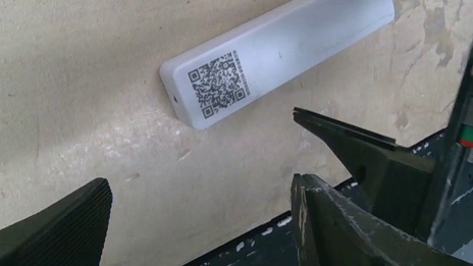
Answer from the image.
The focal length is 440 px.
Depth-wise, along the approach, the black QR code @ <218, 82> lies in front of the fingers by 0.073 m.
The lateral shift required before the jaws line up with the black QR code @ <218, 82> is 0.003 m right.
